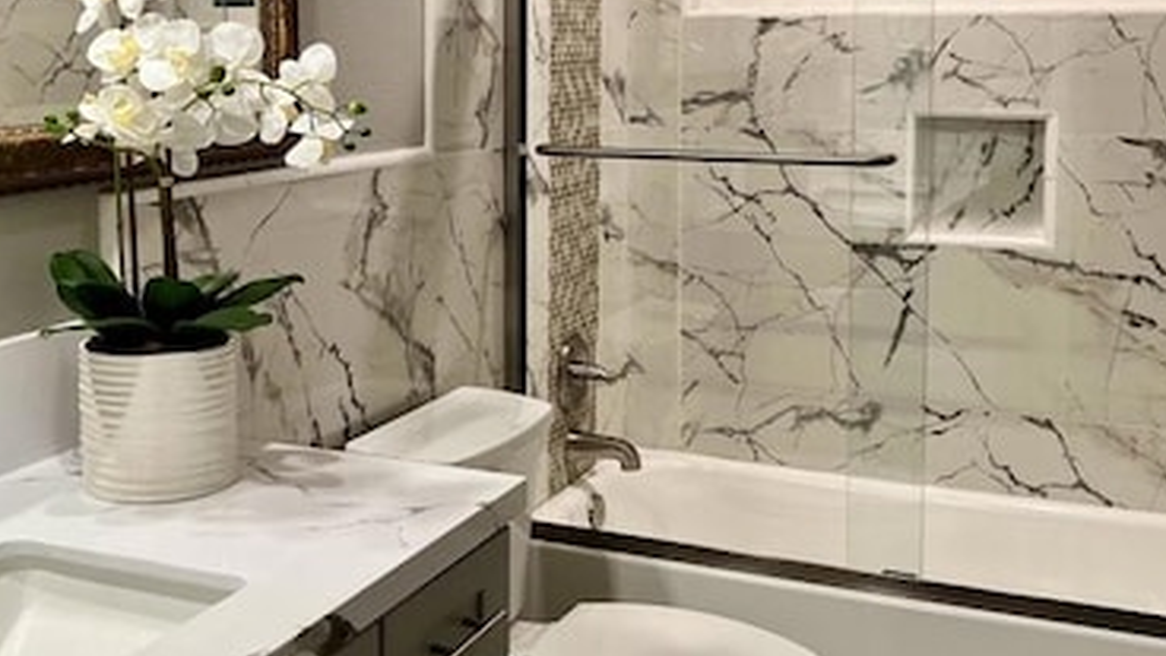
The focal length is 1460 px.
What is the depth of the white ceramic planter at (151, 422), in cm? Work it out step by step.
Edge pixels: (78, 420), (243, 420)
Real size ≈ 18.4 cm
Size in the image = 243 − 78 = 165 px
Depth = focal length × real size ÷ size in the image = 1460 × 18.4 ÷ 165 = 162.8 cm
